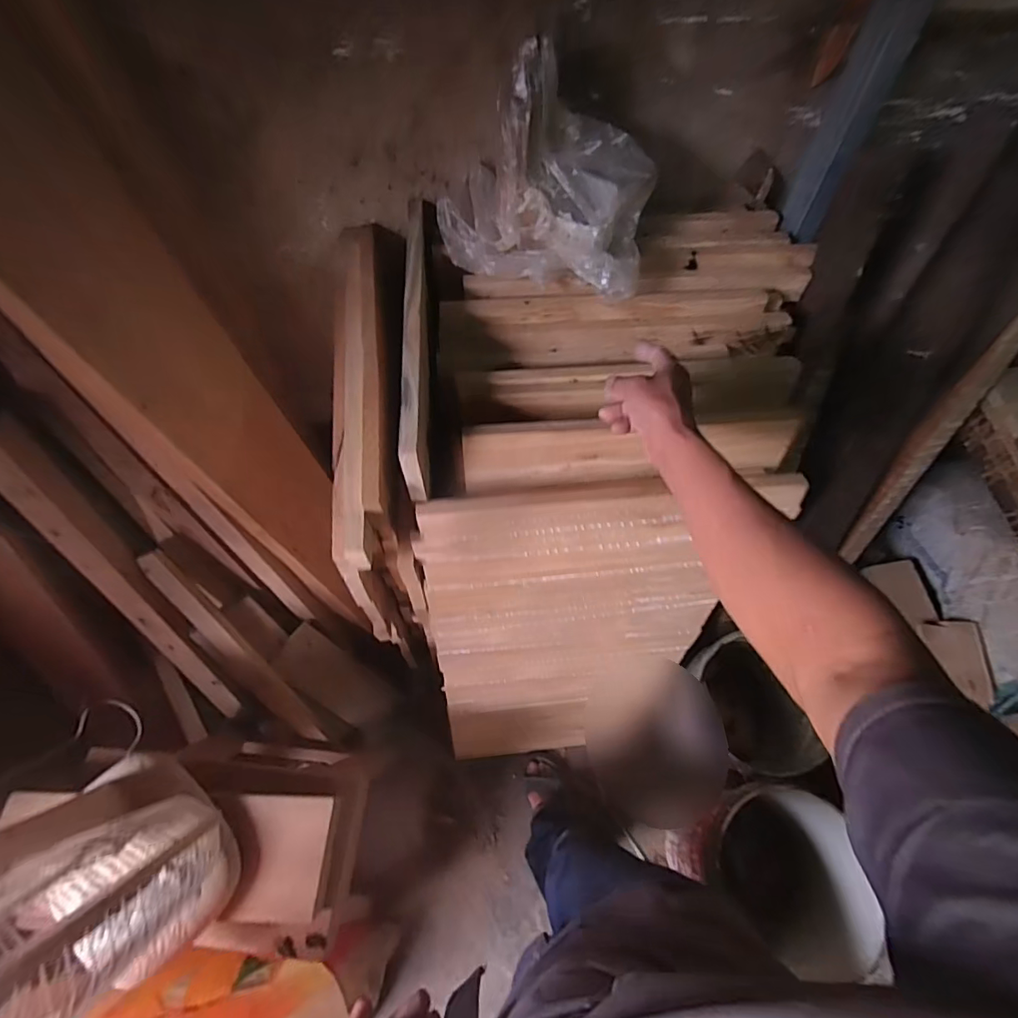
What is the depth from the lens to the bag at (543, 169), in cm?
61.3
